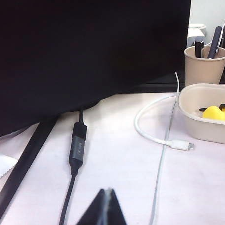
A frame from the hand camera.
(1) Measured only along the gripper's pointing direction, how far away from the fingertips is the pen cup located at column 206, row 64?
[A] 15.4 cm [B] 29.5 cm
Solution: [B] 29.5 cm
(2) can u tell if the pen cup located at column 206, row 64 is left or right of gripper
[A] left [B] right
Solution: [B] right
